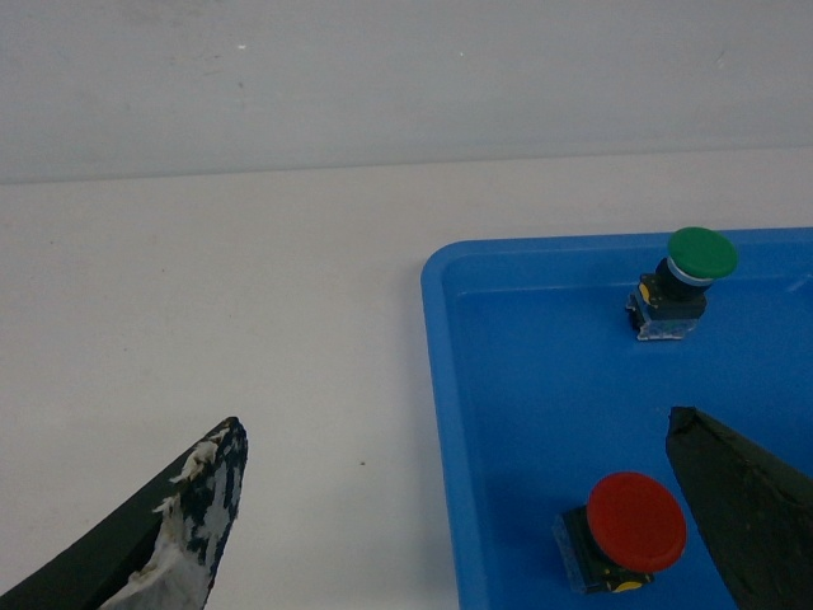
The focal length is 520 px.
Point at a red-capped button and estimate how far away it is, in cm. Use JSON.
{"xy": [637, 521], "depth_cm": 19.9}
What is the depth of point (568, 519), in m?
0.240
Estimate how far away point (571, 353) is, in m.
0.333
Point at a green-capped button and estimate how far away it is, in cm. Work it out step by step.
Pixel: (701, 253)
Edge pixels: (670, 253), (736, 253)
Size in pixels = 736 − 670 = 66 px
True size ≈ 3.8 cm
Distance = focal length × true size / size in pixels = 520 × 3.8 / 66 = 29.9 cm
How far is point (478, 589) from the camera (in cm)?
22.2
